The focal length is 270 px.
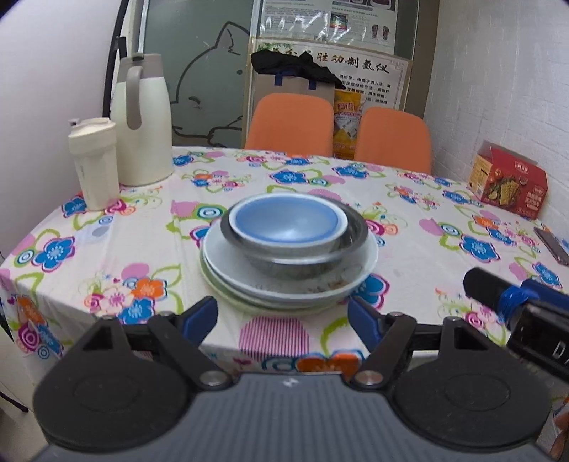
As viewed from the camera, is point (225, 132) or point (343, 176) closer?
point (343, 176)

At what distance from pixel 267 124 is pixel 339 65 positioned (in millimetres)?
669

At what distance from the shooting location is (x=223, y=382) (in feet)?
0.19

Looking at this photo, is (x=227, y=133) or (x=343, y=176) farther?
(x=227, y=133)

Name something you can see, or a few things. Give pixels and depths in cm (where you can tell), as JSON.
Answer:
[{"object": "dark phone", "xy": [553, 245]}, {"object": "steel bowl", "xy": [303, 261], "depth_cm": 20.7}, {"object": "cream thermos jug", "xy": [142, 121], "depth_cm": 37.8}, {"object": "cream tumbler", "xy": [94, 162], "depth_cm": 30.9}, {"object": "blue bowl", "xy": [285, 222], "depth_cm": 28.2}, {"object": "red cracker box", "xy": [509, 185], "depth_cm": 52.4}]

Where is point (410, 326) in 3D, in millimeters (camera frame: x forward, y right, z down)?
(89, 44, 34)

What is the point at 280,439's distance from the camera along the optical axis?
0.04 metres

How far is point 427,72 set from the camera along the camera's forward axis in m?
1.21

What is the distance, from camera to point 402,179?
2.027 ft

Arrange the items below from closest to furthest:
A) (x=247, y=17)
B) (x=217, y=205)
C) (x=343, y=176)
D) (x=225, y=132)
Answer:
(x=217, y=205), (x=343, y=176), (x=247, y=17), (x=225, y=132)

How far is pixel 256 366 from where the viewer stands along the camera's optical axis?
0.683 ft

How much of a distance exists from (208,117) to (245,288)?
1.61 m

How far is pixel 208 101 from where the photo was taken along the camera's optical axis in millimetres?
1447

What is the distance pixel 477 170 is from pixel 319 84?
0.92 metres

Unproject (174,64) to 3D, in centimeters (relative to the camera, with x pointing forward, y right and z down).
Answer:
(129.6, -76.1, -109.5)

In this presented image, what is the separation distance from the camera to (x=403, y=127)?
3.382 feet

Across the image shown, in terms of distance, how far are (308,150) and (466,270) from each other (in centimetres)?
84.6

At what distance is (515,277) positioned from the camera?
311 mm
